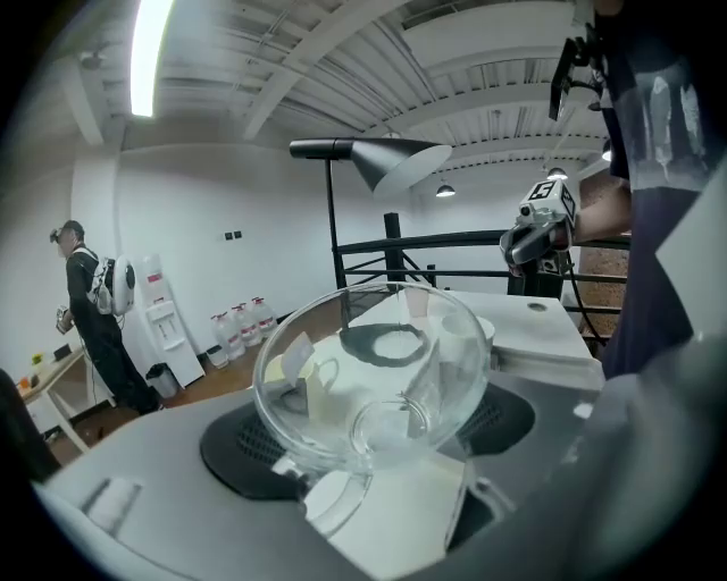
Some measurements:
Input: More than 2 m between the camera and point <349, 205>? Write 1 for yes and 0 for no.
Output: 1
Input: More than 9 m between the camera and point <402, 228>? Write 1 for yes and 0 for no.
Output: 0
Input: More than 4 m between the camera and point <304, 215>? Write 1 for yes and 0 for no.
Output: 0
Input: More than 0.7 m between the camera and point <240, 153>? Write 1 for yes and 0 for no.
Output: 1
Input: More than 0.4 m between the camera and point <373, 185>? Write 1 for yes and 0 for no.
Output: 0
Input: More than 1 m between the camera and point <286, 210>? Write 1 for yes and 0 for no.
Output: 1
